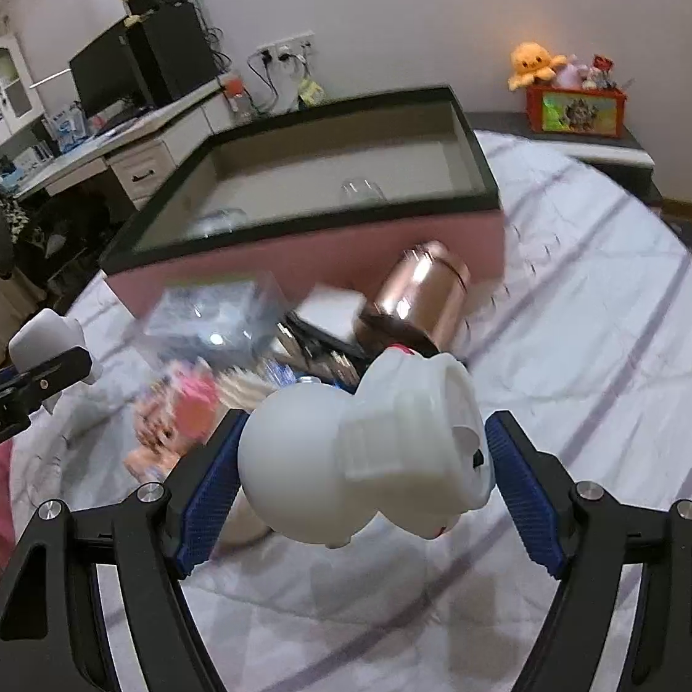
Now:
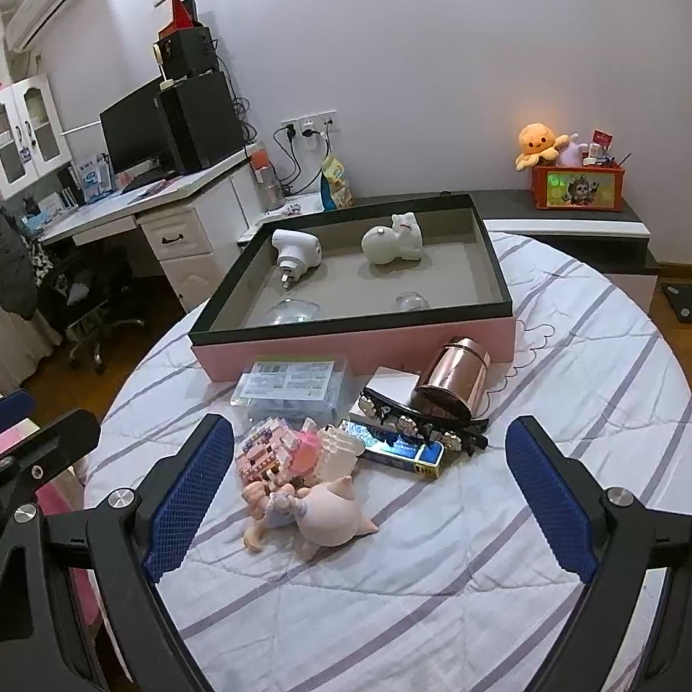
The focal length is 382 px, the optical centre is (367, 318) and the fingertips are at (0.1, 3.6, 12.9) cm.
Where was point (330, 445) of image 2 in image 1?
[228, 398]
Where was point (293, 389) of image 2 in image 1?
[202, 320]
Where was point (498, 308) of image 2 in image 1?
[480, 201]
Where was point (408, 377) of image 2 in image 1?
[350, 298]
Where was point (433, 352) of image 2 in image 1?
[388, 262]
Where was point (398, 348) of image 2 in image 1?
[343, 258]
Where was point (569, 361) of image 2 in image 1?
[580, 281]
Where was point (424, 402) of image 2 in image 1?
[372, 334]
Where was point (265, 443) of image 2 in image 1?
[161, 395]
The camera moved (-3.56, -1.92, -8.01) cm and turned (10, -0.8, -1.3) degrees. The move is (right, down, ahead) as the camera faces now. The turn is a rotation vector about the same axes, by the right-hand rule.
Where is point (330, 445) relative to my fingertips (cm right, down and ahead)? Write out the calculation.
In image 1: (228, 398)
Lens distortion: small
With the camera's turn undone = (228, 398) rotated by (-10, 0.8, 1.3) degrees = (224, 467)
Parallax in x = 224 − 330 = -106 px
Pixels from centre = 224 − 367 = -143 px
Depth = (focal length × move right − pixels from centre × move ahead) ÷ parallax = (382 × (-3.56) − (-143) × (-8.01)) ÷ (-106) = (-1359.92 − 1145.43) ÷ (-106) = -2505.35 ÷ (-106) = 23.6 cm
Right of the camera ≈ -2.4 cm
Down from the camera ≈ 8.2 cm
From the fingertips = (right, down, depth) − fingertips = (-2.4, 8.2, 23.6) − (0.1, 3.6, 12.9) = (-2.5, 4.6, 10.7) cm
Between the fingers? no
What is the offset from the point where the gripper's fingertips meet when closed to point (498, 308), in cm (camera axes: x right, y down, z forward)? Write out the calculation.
In image 1: (480, 201)
Lens distortion: too large to triangulate
Estimated depth ≈ 27.0 cm
Right of the camera ≈ 9.7 cm
Down from the camera ≈ -0.8 cm
From the fingertips = (right, down, depth) − fingertips = (9.7, -0.8, 27.0) − (0.1, 3.6, 12.9) = (9.6, -4.4, 14.1) cm
Between the fingers? no
